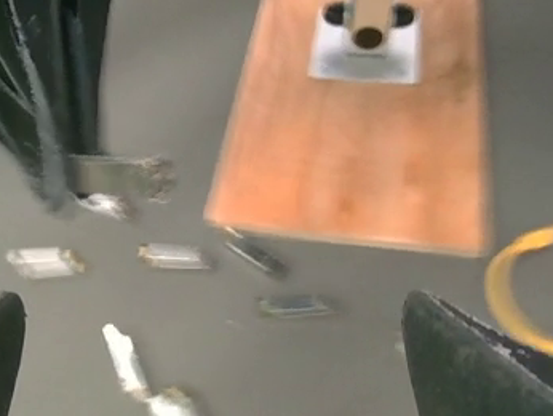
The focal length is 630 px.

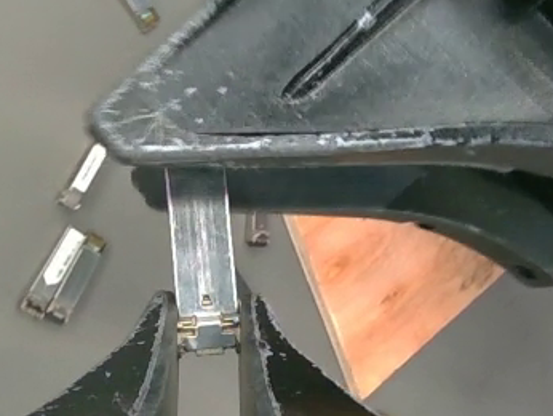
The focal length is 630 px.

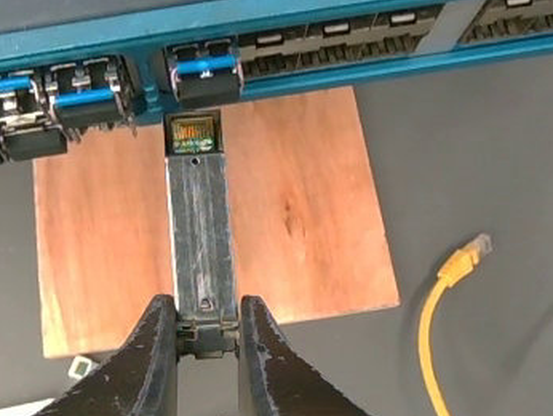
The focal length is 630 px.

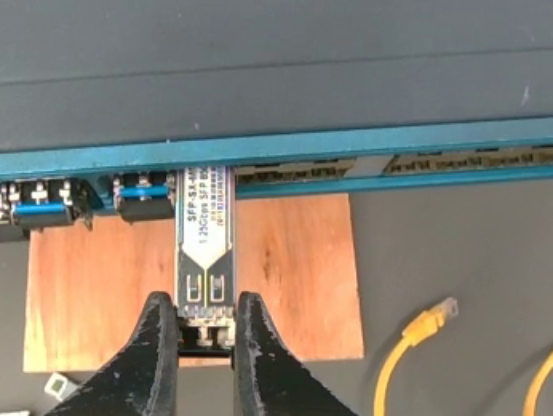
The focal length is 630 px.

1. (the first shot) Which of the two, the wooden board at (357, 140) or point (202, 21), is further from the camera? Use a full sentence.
Out of the wooden board at (357, 140) and point (202, 21), the one further from the camera is point (202, 21).
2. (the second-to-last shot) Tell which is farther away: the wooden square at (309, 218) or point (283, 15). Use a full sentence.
Between point (283, 15) and the wooden square at (309, 218), the one that lies farther from the camera is the wooden square at (309, 218).
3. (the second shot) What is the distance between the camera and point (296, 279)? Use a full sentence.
From where the picture was taken, point (296, 279) is about 478 mm away.
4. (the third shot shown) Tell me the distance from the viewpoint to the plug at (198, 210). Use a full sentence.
The distance between the lens and the plug at (198, 210) is 138 mm.
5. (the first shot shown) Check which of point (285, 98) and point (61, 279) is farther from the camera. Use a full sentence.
From the camera's viewpoint, the farther of point (285, 98) and point (61, 279) is point (285, 98).
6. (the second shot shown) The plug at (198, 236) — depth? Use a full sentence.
Measured from the camera, the plug at (198, 236) is 137 mm away.
